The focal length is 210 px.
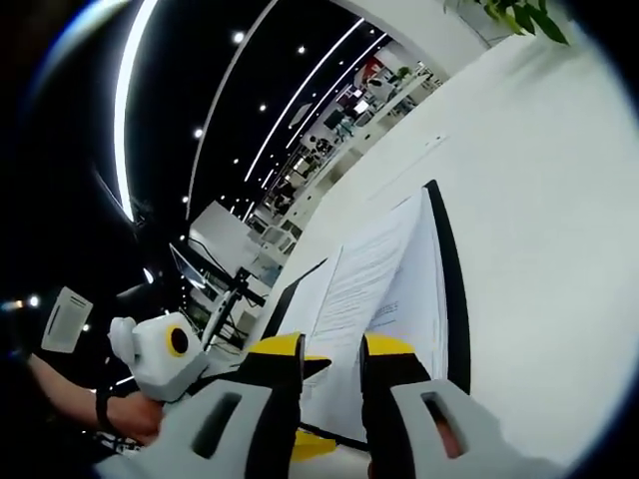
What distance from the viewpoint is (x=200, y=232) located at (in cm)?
419.3

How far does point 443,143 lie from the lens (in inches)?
12.31

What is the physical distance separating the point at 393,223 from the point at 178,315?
28.1 cm

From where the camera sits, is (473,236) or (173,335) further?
(473,236)

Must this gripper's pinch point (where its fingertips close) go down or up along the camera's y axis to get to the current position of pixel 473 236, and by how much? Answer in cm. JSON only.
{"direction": "up", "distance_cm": 6.9}

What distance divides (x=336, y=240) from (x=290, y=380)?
42.3 centimetres

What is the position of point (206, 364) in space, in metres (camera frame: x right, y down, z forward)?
(-0.120, 0.119, 0.159)

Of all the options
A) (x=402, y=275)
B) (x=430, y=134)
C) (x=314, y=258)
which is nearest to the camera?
(x=402, y=275)

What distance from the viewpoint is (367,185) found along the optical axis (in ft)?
1.849

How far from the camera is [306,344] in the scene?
0.881 ft

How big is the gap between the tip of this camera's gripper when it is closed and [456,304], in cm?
9.4

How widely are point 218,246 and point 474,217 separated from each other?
4773 mm

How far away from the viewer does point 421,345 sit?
126 mm

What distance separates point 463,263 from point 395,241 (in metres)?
0.107

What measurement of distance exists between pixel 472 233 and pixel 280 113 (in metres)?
5.500

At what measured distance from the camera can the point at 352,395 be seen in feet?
0.461

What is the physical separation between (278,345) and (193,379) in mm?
132

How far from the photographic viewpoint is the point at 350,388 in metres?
0.149

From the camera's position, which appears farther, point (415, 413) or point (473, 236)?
point (473, 236)

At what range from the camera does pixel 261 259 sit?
4.279 m

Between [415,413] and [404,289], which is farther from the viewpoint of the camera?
[404,289]

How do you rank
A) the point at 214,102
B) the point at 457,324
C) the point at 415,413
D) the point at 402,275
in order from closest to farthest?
the point at 415,413, the point at 457,324, the point at 402,275, the point at 214,102

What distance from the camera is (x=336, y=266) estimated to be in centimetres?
36.2

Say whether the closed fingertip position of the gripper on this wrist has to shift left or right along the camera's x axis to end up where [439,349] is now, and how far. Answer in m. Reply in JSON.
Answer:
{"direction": "right", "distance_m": 0.071}

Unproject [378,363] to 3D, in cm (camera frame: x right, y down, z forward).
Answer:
(2.2, 5.1, 7.8)

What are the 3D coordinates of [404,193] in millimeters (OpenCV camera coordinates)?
(131, -87, 332)

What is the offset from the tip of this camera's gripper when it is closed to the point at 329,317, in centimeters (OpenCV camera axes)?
(-0.1, 3.4, 13.9)
